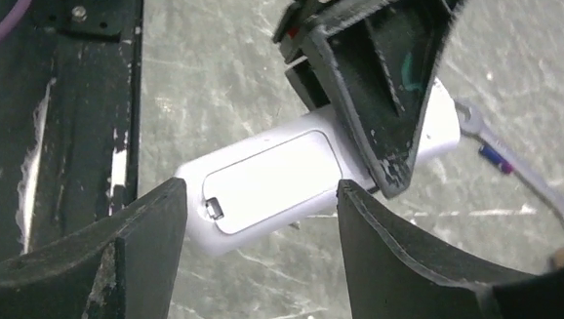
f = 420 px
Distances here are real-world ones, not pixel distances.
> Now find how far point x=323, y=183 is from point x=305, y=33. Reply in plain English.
They're about 2.6in apart.
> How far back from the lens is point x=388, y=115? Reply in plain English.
Roughly 7.4in.
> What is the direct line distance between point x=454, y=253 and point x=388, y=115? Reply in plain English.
Roughly 4.4in.
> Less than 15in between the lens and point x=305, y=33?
yes
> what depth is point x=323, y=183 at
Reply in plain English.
Around 7.6in.
